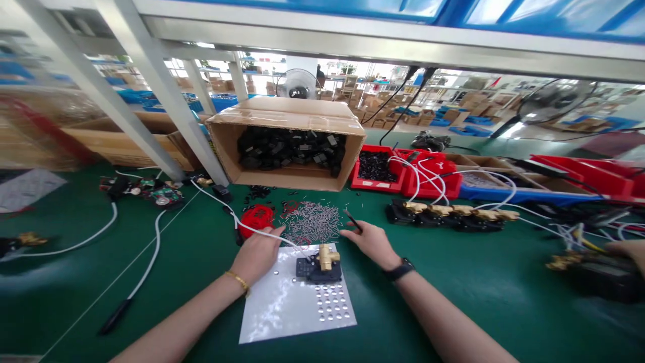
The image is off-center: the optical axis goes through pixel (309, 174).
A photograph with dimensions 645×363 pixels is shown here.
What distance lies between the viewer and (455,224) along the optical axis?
0.427m

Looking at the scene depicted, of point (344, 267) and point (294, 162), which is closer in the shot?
point (344, 267)

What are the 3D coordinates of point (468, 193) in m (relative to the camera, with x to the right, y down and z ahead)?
(0.527, 0.083, 0.519)

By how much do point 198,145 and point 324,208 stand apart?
1.320 feet

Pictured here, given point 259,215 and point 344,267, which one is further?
point 259,215

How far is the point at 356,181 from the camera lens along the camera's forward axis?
51.9 cm

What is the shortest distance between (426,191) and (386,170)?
15.0 centimetres

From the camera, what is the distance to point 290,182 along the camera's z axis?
1.829 feet

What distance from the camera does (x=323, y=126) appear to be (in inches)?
14.50

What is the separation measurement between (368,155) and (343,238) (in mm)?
428

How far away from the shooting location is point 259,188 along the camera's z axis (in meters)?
0.518

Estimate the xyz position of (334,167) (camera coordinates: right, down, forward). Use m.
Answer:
(0.093, -0.039, 0.579)

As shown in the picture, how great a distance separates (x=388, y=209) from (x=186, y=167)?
0.718 metres

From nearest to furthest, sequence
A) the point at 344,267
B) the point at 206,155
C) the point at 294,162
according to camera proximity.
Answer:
the point at 344,267 < the point at 206,155 < the point at 294,162

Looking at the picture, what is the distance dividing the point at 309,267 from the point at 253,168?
46.8 centimetres

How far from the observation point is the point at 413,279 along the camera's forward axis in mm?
254

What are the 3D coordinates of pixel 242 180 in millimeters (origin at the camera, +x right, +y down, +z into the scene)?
(-236, 25, 547)

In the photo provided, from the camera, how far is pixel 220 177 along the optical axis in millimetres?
492

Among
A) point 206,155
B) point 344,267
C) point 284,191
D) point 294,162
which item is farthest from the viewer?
point 294,162

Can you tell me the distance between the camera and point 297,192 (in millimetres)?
518

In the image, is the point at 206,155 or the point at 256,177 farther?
the point at 256,177

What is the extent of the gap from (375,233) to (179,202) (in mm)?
526

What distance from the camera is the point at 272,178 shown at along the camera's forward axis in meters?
0.569
